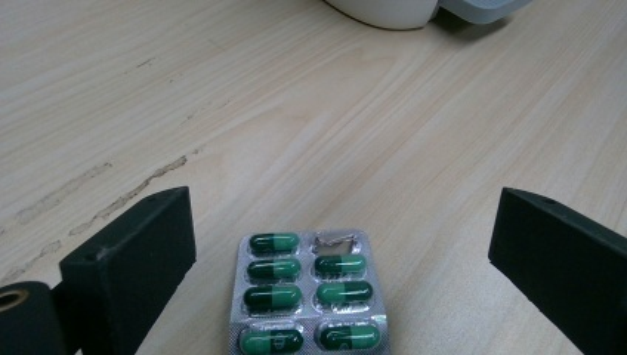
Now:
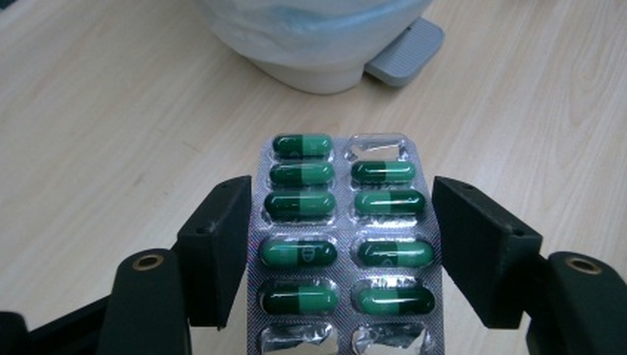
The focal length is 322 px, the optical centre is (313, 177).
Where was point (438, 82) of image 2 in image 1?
[521, 44]
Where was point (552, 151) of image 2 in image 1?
out of view
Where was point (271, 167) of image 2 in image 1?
moved
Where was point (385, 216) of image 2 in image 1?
moved
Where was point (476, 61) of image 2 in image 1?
[571, 34]
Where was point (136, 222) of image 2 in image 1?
[125, 101]
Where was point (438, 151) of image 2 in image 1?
[516, 108]
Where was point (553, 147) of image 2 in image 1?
out of view
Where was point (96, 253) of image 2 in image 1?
[64, 122]
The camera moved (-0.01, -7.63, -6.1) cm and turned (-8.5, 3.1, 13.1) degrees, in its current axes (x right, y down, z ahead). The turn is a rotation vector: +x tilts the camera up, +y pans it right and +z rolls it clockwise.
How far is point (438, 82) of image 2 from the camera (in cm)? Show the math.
Match in image 1: (521, 44)
Lens distortion: small
With the camera's turn undone = (521, 44) rotated by (8.5, -3.1, -13.1) degrees = (471, -56)
Shift in y = -56 − 82 = -138 px
Pixels from centre = -56 − 177 = -233 px
Depth = (focal length × move down − pixels from centre × move ahead) ÷ shift = (322 × (-7.63) − (-233) × (-6.1)) ÷ (-138) = (-2456.86 − 1421.3) ÷ (-138) = -3878.16 ÷ (-138) = 28.1 cm
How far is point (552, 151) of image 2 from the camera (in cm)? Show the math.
Match in image 1: out of view, so can't triangulate
Depth by eye ≈ 24.9 cm
